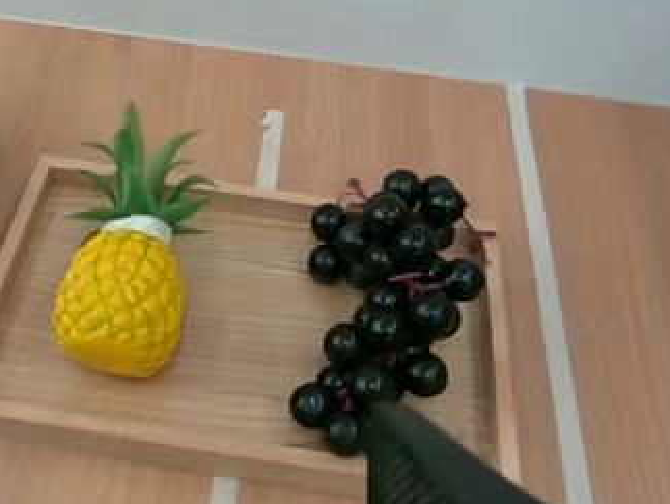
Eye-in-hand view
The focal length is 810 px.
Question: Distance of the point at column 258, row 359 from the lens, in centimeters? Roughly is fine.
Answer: Roughly 40 cm.

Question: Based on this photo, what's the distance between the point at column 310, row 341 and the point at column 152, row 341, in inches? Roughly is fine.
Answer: That's roughly 4 in.

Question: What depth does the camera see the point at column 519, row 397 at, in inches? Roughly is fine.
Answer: It's about 17 in away.

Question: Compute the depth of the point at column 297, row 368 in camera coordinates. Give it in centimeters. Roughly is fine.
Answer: It's about 40 cm away.

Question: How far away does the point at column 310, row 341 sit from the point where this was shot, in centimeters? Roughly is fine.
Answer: The depth is 41 cm.

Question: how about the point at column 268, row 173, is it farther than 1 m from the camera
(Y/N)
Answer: N

